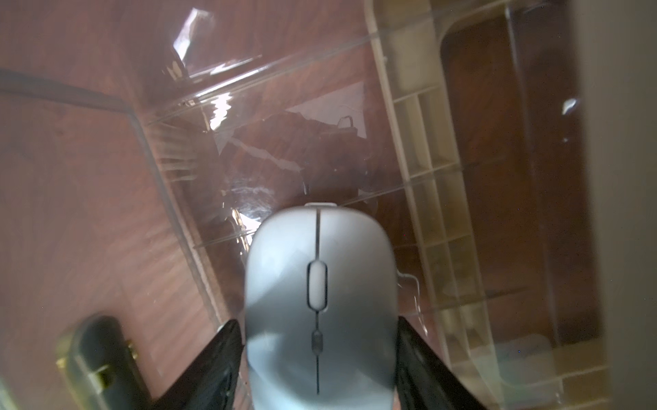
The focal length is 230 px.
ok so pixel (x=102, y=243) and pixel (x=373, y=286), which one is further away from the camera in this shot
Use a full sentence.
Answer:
Comparing pixel (x=373, y=286) and pixel (x=102, y=243), the more distant object is pixel (x=102, y=243).
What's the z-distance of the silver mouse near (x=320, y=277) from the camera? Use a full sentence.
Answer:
The z-distance from the camera to the silver mouse near (x=320, y=277) is 75 mm.
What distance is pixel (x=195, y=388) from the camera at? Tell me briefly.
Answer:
The camera's distance to pixel (x=195, y=388) comes out to 62 mm.
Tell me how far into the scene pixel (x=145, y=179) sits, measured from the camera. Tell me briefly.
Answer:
In camera coordinates, pixel (x=145, y=179) has a depth of 107 mm.
